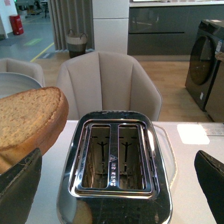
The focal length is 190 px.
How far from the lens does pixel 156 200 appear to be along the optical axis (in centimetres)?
23.4

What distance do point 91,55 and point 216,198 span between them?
0.845m

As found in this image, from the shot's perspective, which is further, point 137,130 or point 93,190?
point 137,130

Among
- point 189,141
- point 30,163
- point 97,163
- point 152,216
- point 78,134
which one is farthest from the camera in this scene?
point 189,141

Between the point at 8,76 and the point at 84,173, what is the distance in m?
0.187

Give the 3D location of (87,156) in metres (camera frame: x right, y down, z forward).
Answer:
(-0.041, 0.075, 0.311)

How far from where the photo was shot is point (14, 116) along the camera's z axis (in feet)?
0.636

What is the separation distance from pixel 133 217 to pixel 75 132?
18.7 cm

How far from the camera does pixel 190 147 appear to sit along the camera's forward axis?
1.951ft

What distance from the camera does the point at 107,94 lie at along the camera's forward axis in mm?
897

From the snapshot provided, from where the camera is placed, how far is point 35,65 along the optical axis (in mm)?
817

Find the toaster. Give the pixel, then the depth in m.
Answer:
[114, 163], 0.283 m

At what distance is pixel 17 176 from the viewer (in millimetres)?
74

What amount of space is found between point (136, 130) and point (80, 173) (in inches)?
5.82

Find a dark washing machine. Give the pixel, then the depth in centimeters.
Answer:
(219,52), 177.7 centimeters

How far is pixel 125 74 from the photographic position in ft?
2.866

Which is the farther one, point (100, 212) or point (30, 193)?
point (100, 212)

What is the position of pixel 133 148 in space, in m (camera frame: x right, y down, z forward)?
(0.046, 0.078, 0.399)

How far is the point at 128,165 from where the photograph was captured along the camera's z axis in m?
0.435
